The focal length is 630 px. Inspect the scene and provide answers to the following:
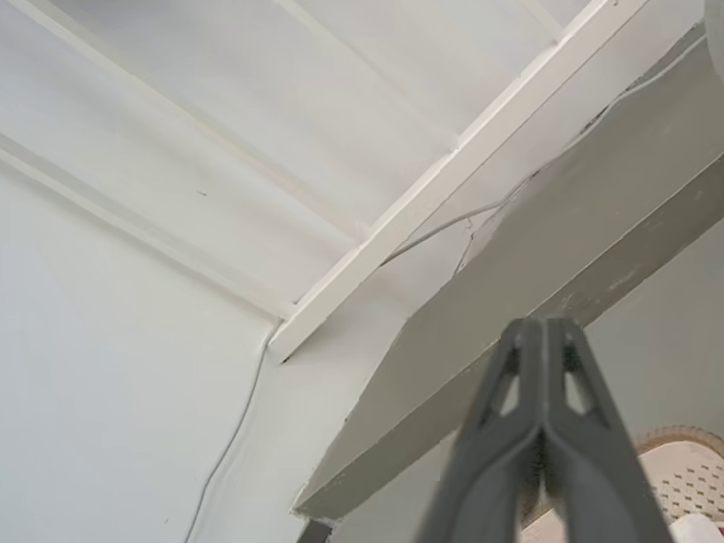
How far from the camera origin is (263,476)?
41.14 inches

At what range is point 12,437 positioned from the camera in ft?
3.049

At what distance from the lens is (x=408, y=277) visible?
1.131 metres

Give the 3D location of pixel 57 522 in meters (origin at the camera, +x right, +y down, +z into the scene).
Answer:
(-0.400, 0.339, 0.945)

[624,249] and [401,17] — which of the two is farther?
[401,17]

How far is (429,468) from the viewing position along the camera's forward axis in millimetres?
924

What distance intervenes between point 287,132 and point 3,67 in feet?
1.222

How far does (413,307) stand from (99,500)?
0.545 m

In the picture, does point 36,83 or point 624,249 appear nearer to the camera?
point 624,249

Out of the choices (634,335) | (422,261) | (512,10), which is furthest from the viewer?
(422,261)

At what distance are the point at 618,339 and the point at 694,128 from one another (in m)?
0.279

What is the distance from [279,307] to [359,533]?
14.71 inches

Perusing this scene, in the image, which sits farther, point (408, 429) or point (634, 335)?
point (408, 429)

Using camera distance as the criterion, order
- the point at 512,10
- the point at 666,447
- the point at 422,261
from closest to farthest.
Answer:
the point at 666,447, the point at 512,10, the point at 422,261

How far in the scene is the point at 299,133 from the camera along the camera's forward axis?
108.2 cm

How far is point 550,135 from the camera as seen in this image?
0.996 metres

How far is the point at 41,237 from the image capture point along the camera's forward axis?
3.099 feet

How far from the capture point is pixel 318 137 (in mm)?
1080

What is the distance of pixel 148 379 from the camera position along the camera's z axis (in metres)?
0.989

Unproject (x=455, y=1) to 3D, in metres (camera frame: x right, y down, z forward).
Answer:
(0.142, -0.408, 0.943)

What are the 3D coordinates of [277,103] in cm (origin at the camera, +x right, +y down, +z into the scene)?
(-12.6, -26.6, 105.8)

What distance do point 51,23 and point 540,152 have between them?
676mm

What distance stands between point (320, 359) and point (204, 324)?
7.34 inches
